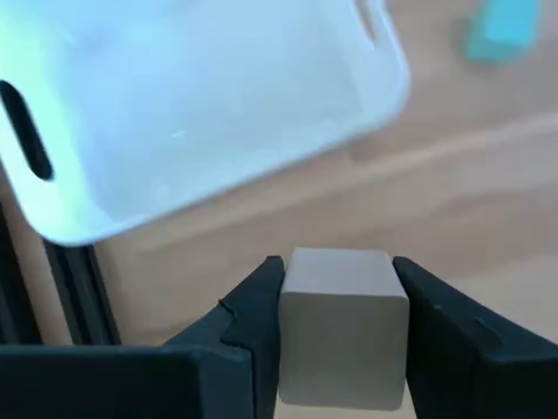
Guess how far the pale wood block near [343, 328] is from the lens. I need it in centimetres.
It's about 8 centimeters away.
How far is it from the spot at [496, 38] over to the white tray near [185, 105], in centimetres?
roughly 20 centimeters
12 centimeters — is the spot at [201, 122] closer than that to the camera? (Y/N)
N.
